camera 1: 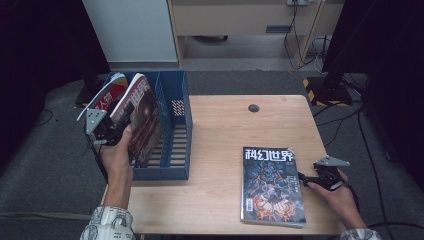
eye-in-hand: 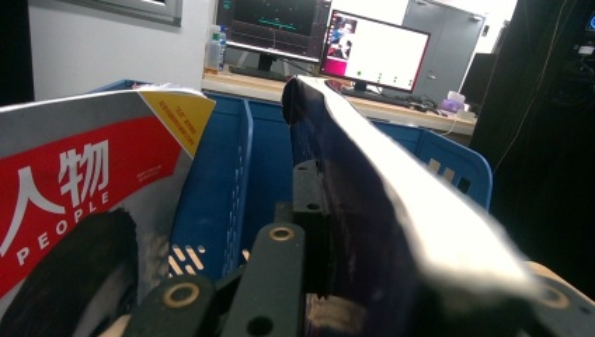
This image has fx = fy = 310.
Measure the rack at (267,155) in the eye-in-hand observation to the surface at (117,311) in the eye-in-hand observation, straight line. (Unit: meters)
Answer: 0.147 meters
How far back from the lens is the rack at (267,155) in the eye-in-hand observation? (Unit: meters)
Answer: 0.251 meters
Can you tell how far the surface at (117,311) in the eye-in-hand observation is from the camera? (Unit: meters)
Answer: 0.188 meters
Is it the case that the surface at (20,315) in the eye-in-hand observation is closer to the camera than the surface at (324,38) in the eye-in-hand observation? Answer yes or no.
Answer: yes
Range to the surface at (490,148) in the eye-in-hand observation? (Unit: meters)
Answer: 1.430 meters
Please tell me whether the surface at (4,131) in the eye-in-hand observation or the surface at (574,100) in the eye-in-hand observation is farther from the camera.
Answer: the surface at (574,100) in the eye-in-hand observation
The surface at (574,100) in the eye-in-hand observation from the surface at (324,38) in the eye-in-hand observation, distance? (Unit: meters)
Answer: 1.206 meters
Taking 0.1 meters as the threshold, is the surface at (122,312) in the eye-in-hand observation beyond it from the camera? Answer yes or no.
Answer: yes
